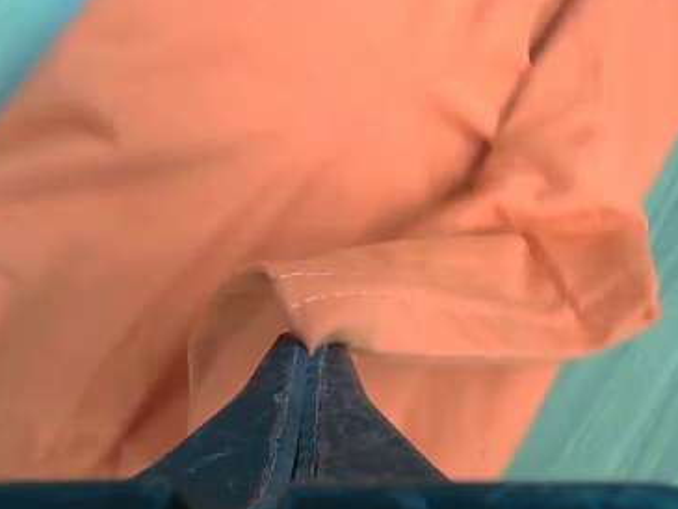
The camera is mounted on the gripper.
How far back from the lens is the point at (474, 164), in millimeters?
248
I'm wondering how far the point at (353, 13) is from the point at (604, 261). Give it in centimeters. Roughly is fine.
11
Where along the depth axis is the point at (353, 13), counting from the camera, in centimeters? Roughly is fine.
23
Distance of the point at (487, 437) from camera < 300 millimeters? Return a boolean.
true
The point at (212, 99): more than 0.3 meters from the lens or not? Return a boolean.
false
